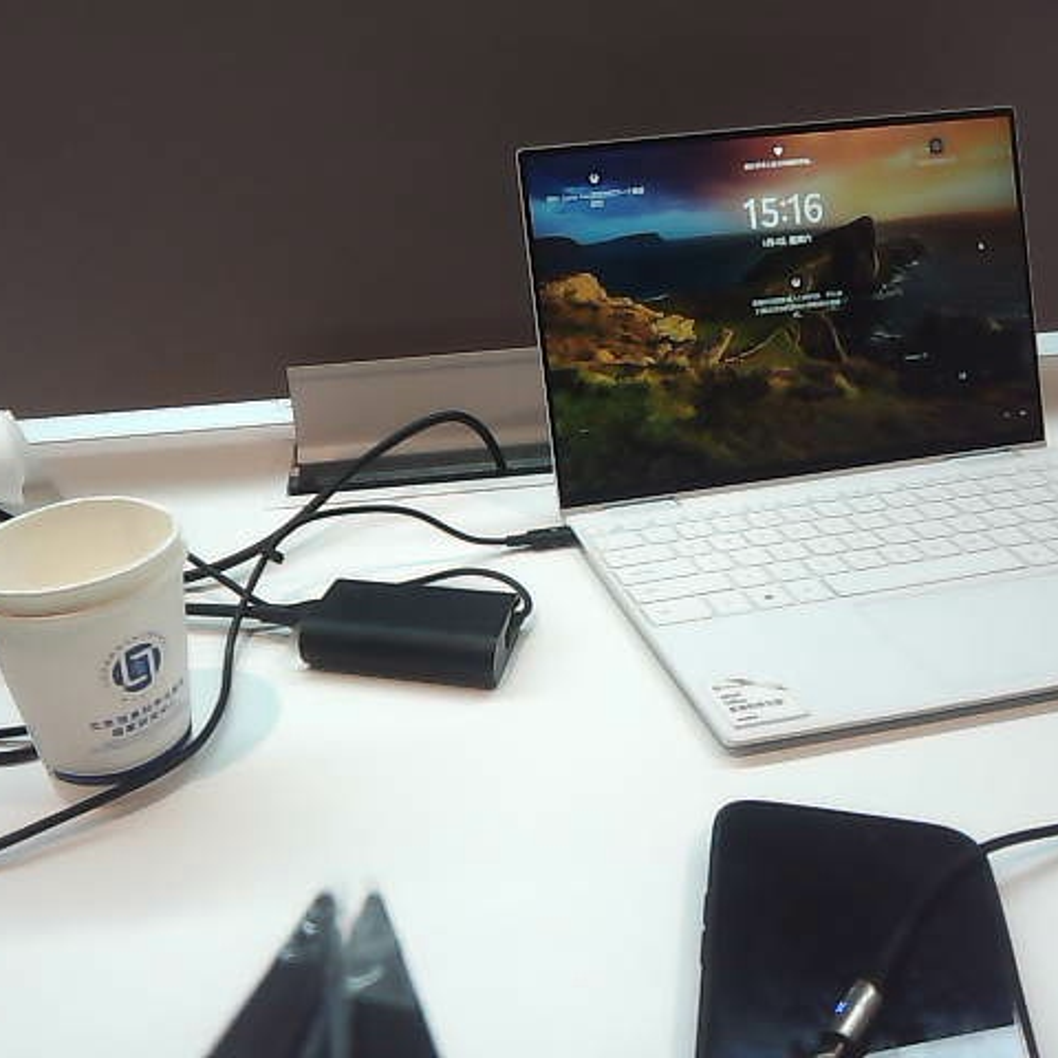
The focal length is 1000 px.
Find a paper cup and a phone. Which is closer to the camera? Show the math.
Paper cup: pixel (89, 640), depth: about 33.1 cm
Phone: pixel (827, 929), depth: about 28.3 cm
Comparison: 28.3 < 33.1
Answer: phone
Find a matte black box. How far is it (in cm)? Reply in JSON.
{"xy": [411, 631], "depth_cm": 42.5}
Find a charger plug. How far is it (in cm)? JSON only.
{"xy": [854, 1012], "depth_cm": 25.1}
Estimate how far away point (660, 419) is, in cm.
55.8
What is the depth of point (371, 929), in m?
0.307
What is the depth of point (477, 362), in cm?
68.0
